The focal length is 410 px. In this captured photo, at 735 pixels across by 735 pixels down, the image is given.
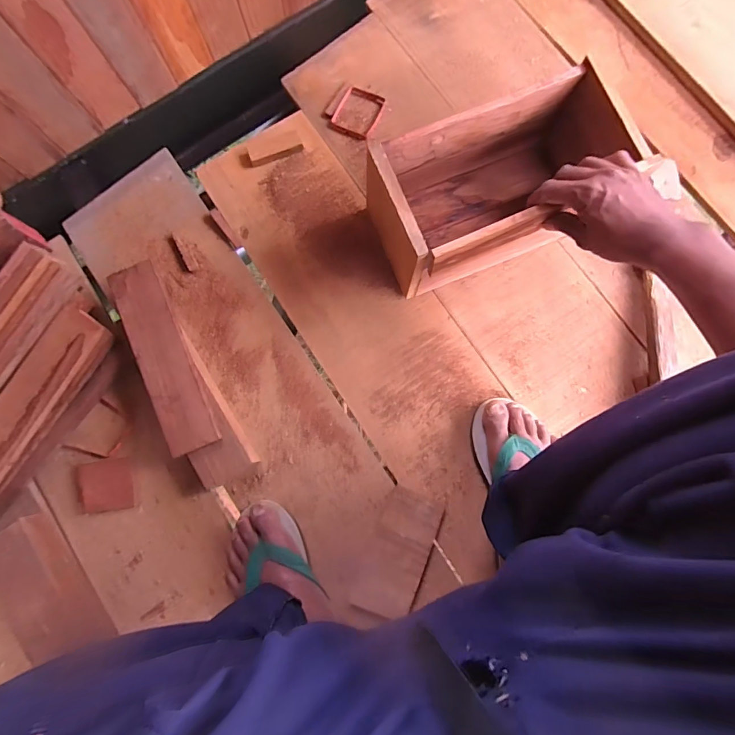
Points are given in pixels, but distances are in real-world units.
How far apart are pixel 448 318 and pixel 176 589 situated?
512 mm

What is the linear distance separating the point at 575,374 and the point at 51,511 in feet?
2.380

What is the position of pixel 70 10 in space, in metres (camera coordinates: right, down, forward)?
(-0.345, -0.414, 0.489)

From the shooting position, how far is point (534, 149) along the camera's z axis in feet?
1.936

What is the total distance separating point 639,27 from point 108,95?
0.783 m

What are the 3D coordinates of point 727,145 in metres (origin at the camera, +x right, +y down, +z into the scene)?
(0.524, -0.321, 0.607)

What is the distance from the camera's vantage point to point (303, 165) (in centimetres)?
62.3

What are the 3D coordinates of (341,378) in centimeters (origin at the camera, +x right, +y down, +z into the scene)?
(-3.6, 1.7, 58.0)

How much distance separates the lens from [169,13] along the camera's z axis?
1.799 feet

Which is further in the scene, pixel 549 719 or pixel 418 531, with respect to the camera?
pixel 418 531

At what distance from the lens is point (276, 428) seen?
1.846ft

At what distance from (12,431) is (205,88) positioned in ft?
2.245

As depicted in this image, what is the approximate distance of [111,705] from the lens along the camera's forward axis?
0.582ft

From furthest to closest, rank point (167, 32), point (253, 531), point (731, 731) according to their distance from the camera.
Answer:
point (167, 32)
point (253, 531)
point (731, 731)

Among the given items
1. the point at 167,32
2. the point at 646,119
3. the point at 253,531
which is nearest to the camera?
the point at 253,531

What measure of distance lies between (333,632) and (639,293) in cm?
58.3

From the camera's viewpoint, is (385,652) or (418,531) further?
(418,531)

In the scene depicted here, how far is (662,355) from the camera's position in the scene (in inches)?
21.23

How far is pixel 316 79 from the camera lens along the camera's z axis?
2.124 feet

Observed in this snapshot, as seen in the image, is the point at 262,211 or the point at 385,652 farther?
the point at 262,211

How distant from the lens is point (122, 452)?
553mm

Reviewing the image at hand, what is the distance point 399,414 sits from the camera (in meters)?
0.565

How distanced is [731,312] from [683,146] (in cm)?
43.4
